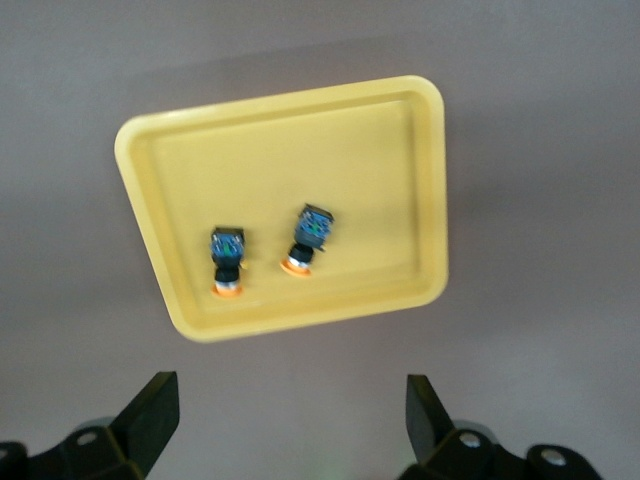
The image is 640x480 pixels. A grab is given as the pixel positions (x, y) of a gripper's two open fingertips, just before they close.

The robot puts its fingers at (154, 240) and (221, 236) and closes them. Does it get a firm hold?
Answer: No

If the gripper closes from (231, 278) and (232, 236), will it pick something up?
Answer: No

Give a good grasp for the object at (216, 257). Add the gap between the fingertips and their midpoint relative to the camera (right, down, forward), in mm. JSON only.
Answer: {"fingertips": [[205, 258], [255, 262]], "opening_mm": 57, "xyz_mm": [-108, 22, 456]}

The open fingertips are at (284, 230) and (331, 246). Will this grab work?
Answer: Yes

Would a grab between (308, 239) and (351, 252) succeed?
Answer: No

